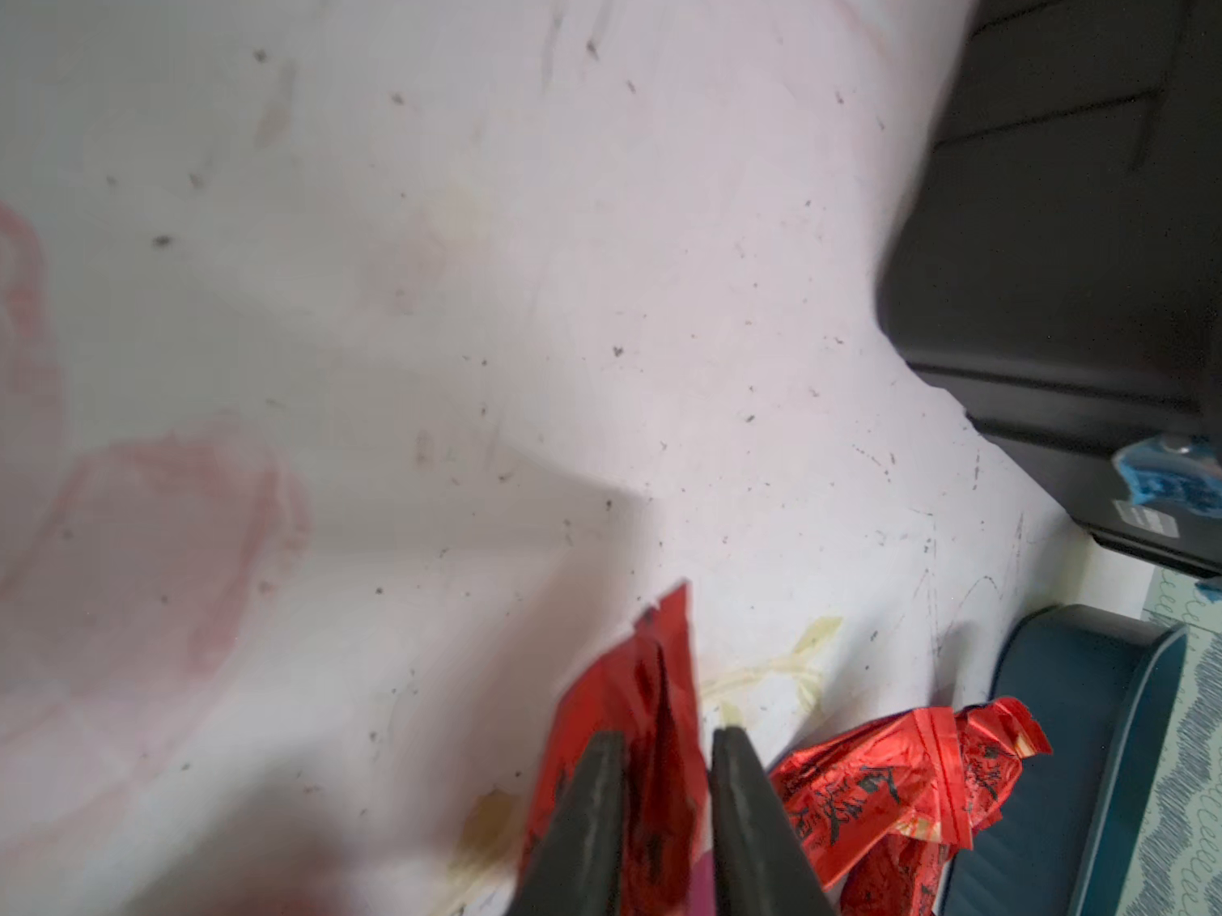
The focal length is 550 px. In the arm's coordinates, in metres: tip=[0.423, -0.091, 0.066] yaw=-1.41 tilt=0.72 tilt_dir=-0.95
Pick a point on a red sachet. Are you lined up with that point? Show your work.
Red sachet: pixel (892, 794)
Where the gripper would land if lowered straight down: (543, 643)
Error right in the image ≈ 0.125 m
Error up in the image ≈ -0.087 m
Image right, in the arm's axes = (cos(yaw), sin(yaw)) = (cos(-1.41), sin(-1.41)) = (0.160, -0.987)
Image up, in the arm's axes = (-sin(yaw), cos(yaw)) = (0.987, 0.160)
Move = error right × image right + error up × image up = 0.125 × (0.160, -0.987) + (-0.087) × (0.987, 0.160) = (-0.066, -0.137) m
Target = tip + move = (0.423, -0.091) + (-0.066, -0.137) = (0.357, -0.228) m
Distance to move = √((-0.066)² + (-0.137)²) = 0.152 m
Lined up (within 0.02 m)? 0.152 ≥ 0.02, so no
